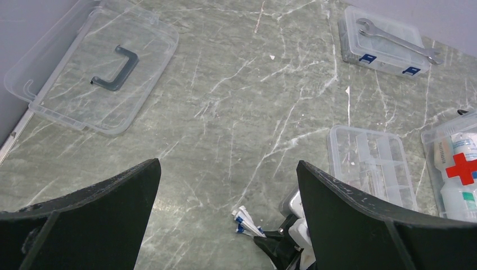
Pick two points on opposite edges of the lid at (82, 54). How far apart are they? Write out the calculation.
Real size ≈ 17.9 cm
Edges: (47, 32), (147, 96)
Size in the image = √((147 − 47)² + (96 − 32)²) = 119 px
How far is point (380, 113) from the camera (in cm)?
51.5
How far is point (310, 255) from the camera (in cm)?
21.1
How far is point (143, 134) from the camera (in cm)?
36.7
